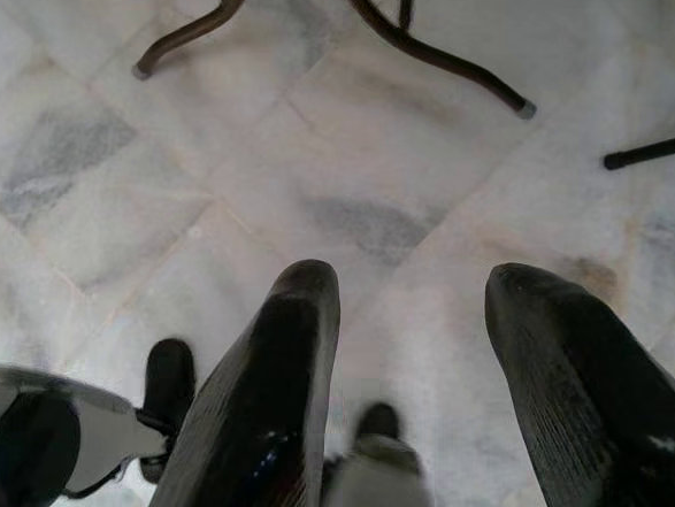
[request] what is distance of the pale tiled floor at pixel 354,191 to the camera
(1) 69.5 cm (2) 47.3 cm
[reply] (1) 69.5 cm
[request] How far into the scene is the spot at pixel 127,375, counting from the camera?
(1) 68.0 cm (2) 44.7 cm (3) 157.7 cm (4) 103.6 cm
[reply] (1) 68.0 cm
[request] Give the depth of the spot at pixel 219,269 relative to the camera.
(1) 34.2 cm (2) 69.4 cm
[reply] (2) 69.4 cm
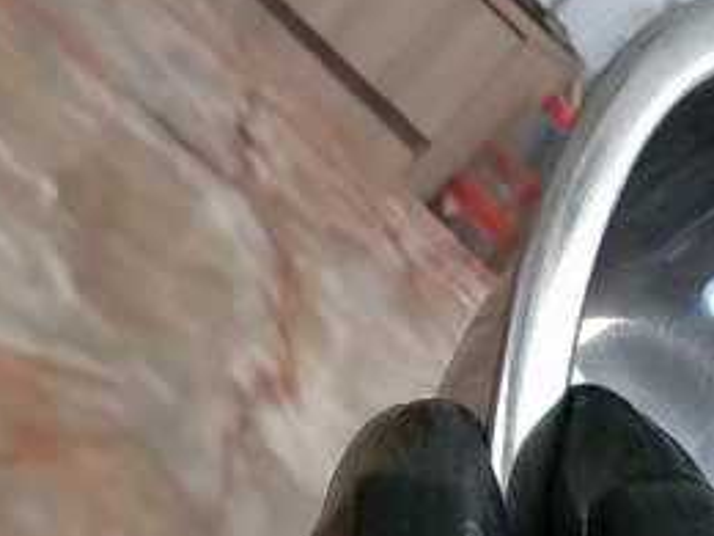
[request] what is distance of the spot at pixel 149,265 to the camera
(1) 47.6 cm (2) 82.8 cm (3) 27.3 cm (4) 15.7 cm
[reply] (1) 47.6 cm
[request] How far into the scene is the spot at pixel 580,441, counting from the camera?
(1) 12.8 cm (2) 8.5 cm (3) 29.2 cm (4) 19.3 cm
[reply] (2) 8.5 cm
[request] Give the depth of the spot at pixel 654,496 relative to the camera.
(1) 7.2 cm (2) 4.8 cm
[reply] (1) 7.2 cm
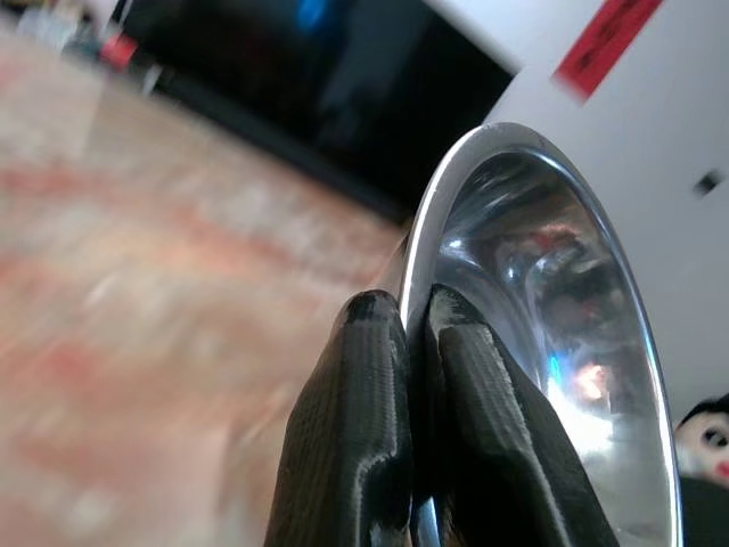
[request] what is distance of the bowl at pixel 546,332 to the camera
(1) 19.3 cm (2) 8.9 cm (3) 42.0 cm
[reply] (1) 19.3 cm
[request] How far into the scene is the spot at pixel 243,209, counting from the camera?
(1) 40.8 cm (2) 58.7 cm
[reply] (2) 58.7 cm
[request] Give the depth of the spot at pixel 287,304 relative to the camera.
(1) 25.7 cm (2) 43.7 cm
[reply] (2) 43.7 cm
